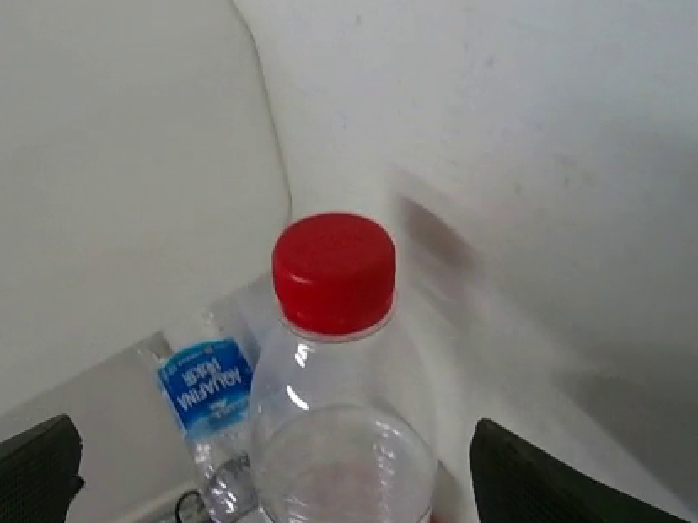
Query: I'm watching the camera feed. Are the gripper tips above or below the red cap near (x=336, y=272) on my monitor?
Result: below
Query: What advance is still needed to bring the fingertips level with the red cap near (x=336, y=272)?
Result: 2.7 cm
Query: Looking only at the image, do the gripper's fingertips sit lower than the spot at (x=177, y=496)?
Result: no
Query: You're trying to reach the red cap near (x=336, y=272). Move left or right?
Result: right
